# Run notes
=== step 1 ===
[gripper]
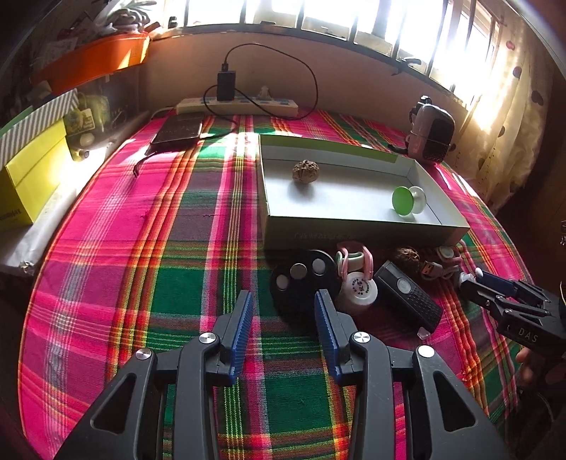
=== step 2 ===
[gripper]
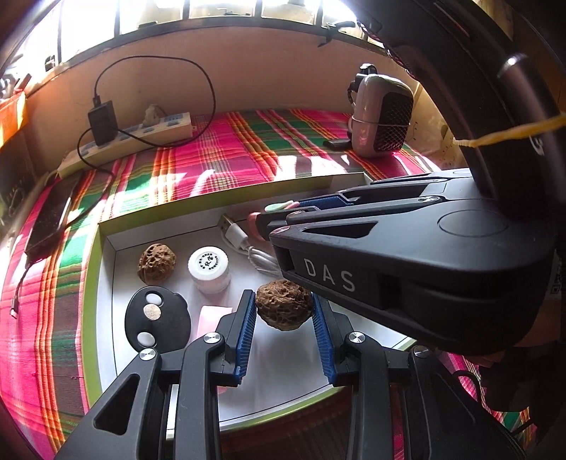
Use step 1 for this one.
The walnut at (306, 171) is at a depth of 21.7 cm.
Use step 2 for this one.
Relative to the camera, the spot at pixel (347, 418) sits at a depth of 9.4 cm.
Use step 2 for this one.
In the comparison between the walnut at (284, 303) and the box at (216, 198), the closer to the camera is the walnut.
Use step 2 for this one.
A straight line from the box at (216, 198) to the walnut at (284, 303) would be 9.6 cm long.
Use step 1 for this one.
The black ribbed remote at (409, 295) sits 13.4 cm from the camera.
